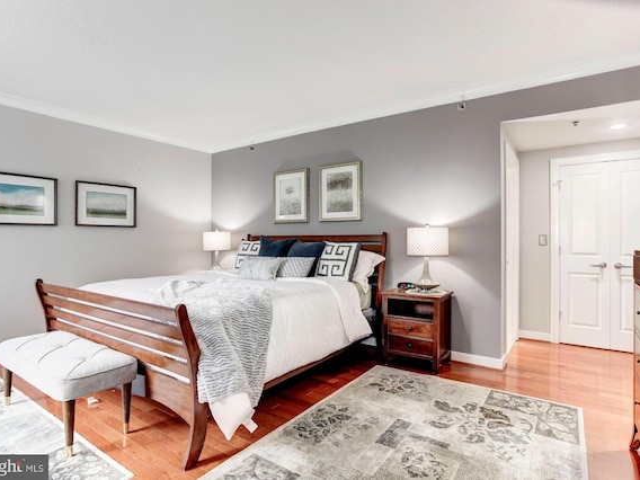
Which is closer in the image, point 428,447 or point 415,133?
point 428,447

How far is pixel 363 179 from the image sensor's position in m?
4.04

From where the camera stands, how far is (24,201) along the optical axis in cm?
377

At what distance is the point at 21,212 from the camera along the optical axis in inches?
148

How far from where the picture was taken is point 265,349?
2.27 metres

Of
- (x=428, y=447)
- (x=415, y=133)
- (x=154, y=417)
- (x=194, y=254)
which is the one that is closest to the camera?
(x=428, y=447)

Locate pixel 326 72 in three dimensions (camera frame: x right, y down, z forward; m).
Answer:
(0.05, -1.40, 3.05)

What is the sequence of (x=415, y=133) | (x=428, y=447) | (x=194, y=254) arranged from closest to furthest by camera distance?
1. (x=428, y=447)
2. (x=415, y=133)
3. (x=194, y=254)

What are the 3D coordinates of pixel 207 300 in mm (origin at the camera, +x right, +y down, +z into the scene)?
(-707, 382, 2338)

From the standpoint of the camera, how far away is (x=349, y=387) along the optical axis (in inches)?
113

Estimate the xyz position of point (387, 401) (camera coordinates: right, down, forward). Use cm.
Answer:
(48, 115, 260)

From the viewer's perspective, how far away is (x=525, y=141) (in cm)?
382

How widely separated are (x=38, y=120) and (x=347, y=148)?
3.23 metres

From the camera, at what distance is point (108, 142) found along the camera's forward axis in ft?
14.5

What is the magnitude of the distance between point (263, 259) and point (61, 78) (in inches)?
92.2

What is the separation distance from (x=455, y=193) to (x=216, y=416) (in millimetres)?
2768

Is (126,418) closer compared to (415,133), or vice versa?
(126,418)

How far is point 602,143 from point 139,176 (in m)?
5.40

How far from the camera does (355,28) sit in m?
2.39

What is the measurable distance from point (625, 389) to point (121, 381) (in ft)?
11.8

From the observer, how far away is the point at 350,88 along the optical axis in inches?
133

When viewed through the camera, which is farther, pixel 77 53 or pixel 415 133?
pixel 415 133

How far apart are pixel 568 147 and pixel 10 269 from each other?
5975 mm
